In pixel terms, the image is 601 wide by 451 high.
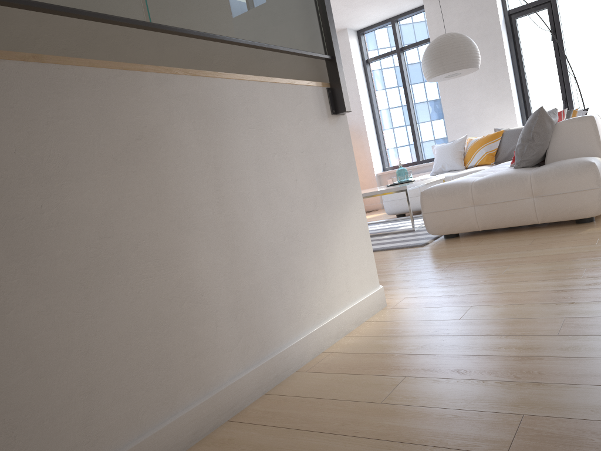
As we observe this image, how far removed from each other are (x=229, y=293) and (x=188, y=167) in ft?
1.34

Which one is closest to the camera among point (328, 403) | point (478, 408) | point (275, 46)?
point (478, 408)

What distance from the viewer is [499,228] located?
150 inches

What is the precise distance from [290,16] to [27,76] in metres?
1.15

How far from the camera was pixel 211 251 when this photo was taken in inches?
62.5

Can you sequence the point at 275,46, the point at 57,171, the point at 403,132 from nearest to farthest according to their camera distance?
the point at 57,171
the point at 275,46
the point at 403,132

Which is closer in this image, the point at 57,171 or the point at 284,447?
the point at 57,171

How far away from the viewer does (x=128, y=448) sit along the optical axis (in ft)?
4.14

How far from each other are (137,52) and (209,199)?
989mm

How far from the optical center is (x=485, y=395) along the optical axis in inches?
53.7

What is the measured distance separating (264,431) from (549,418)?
2.34ft

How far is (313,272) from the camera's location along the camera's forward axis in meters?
2.02

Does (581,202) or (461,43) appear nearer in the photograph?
(581,202)

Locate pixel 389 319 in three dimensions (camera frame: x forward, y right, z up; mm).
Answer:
(2233, 382, -402)

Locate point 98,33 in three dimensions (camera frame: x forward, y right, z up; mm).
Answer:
(2188, -850, 808)

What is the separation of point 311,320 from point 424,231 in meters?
2.96

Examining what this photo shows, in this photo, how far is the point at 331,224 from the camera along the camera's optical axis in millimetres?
2170

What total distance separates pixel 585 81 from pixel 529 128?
414cm

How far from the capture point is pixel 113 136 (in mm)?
1351

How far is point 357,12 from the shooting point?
773 centimetres

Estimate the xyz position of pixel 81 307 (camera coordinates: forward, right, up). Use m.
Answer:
(1.22, -0.51, -0.19)

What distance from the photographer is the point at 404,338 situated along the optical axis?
1940 mm

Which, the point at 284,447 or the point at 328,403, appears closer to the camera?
the point at 284,447
